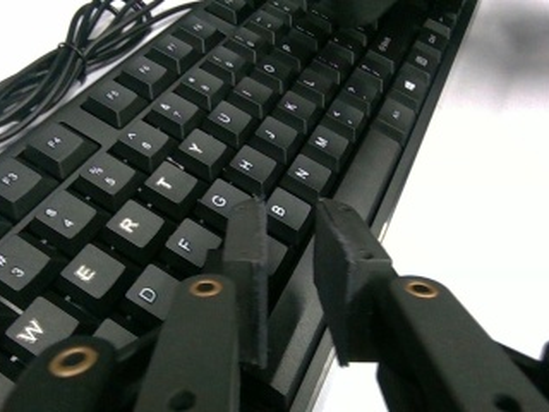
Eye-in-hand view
Question: Which is further off, the surface at [393, 220] or the kbd at pixel [151, 172]?
a) the kbd at pixel [151, 172]
b) the surface at [393, 220]
Answer: b)

Question: is the camera less than 10 cm away from the surface at [259, 260]
a) No
b) Yes
Answer: b)

Question: Less than 30 cm from the camera: is that where the surface at [302, 232] is?
a) Yes
b) No
Answer: a)

Question: Tell me the distance between the kbd at pixel [151, 172] and the surface at [508, 306].
a) 26.1 cm
b) 8.2 cm
c) 14.6 cm
d) 46.8 cm
Answer: c)

